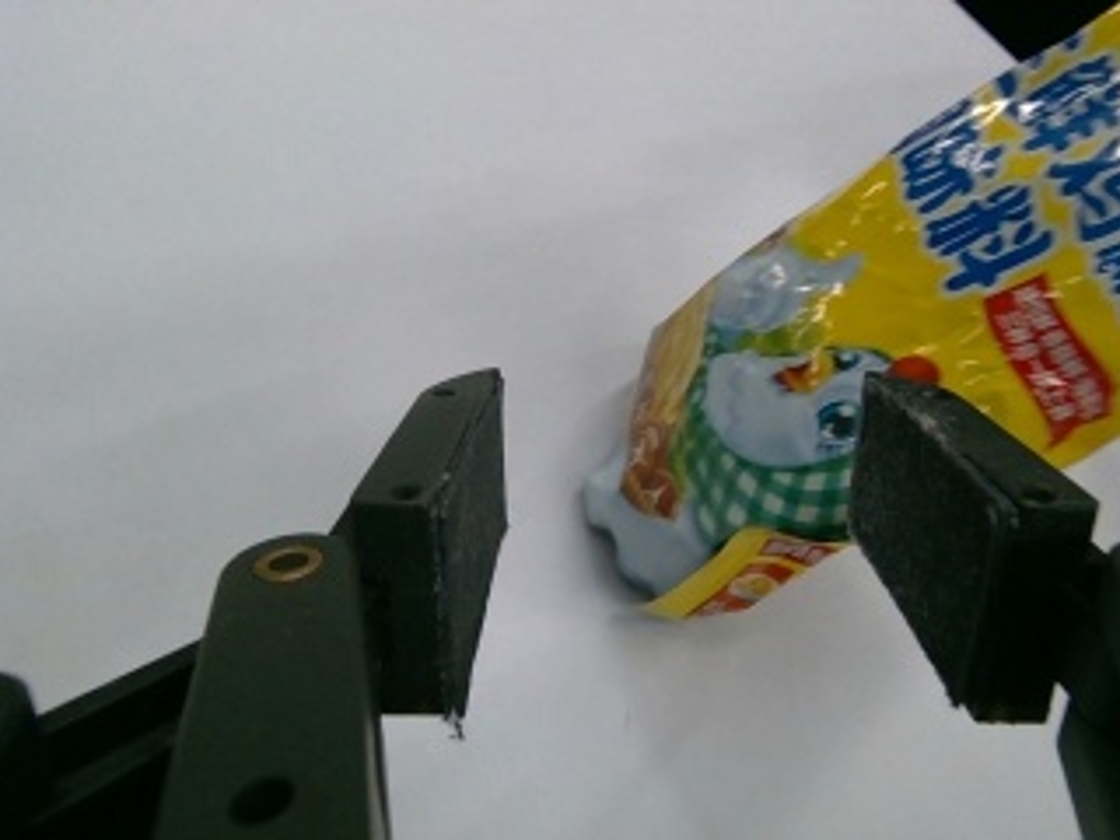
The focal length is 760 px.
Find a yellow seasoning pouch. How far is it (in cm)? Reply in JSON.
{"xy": [1083, 246], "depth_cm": 13.0}
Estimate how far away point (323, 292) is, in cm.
22.5
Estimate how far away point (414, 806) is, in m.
0.164
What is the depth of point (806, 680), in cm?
22.5
